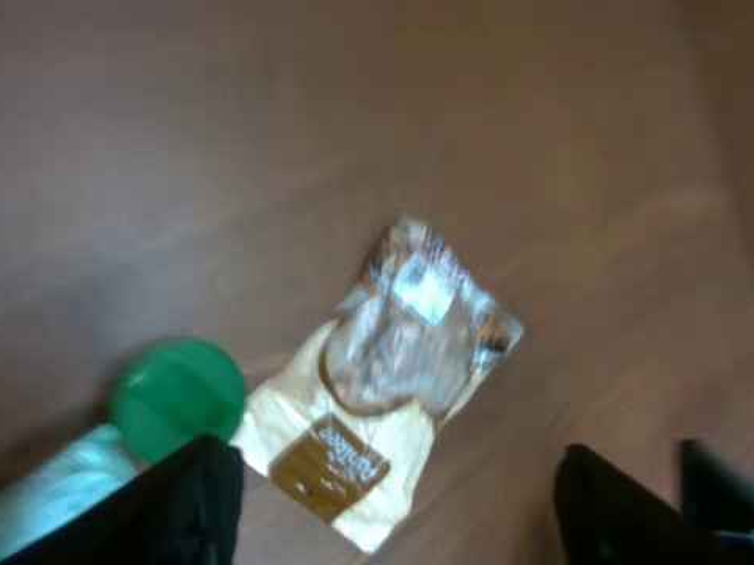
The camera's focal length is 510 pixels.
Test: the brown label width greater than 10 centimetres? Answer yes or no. no
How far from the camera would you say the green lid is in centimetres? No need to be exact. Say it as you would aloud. twenty-six centimetres
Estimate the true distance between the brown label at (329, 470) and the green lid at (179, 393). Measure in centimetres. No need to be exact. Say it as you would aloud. fourteen centimetres
